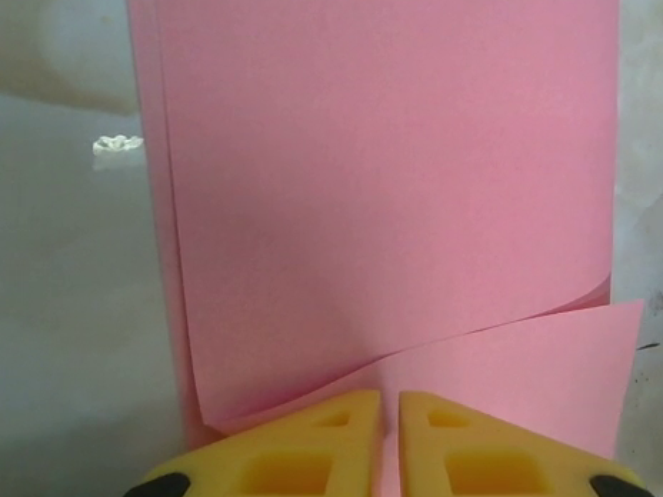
**Question:** Is the arm lined up on the pink sheet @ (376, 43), give or take 0.033 m? Answer yes or no.
**Answer:** No

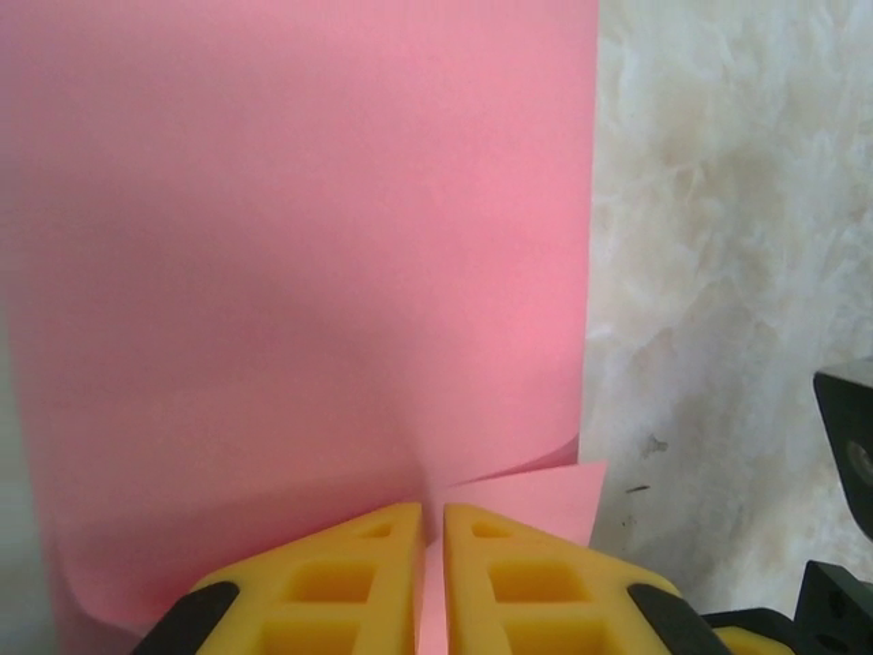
**Question:** Is the arm lined up on the pink sheet @ (295, 231), give or take 0.02 m? Answer yes or no.
**Answer:** No

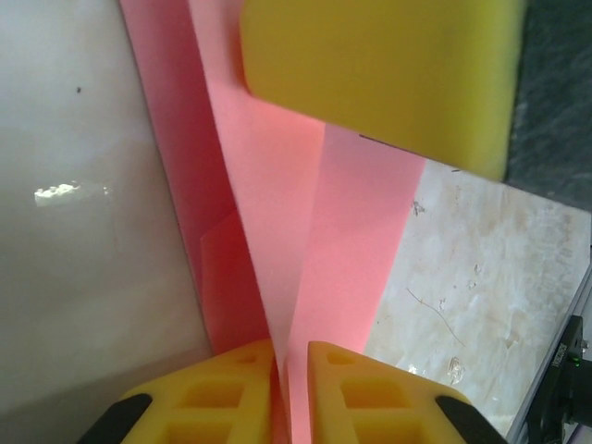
**Question:** Is the arm lined up on the pink sheet @ (324, 199), give or take 0.05 m? Answer yes or no.
**Answer:** Yes

